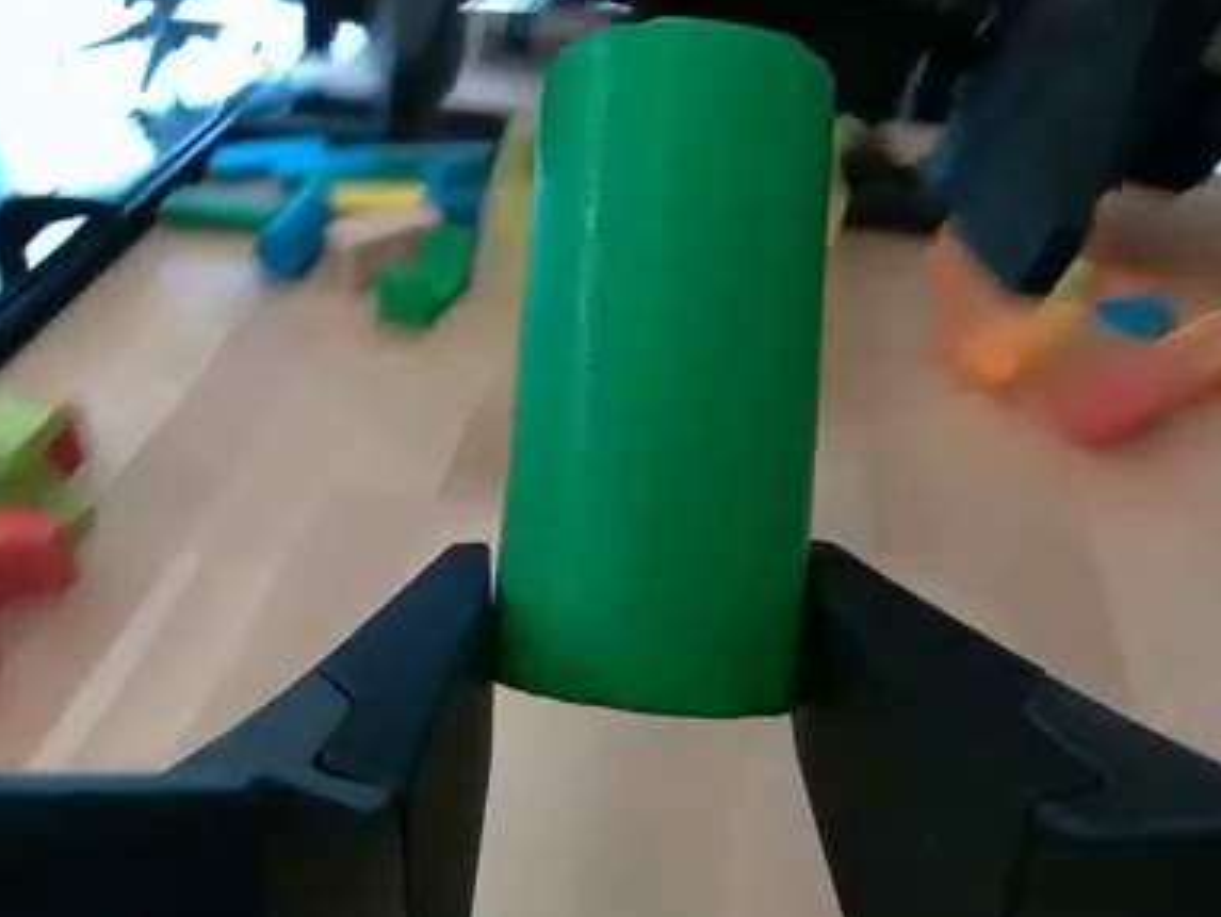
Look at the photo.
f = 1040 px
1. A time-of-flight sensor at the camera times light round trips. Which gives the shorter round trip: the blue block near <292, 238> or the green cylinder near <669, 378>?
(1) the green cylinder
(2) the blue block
1
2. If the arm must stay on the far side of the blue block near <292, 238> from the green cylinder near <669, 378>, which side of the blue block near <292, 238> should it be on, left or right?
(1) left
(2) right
1
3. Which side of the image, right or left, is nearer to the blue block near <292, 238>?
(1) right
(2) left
2
